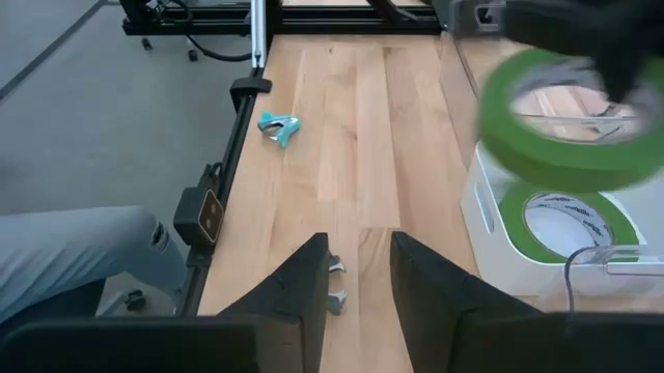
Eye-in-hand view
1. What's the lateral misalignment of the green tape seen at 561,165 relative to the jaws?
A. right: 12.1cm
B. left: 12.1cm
A
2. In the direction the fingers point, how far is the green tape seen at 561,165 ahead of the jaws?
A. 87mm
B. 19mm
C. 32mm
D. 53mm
A
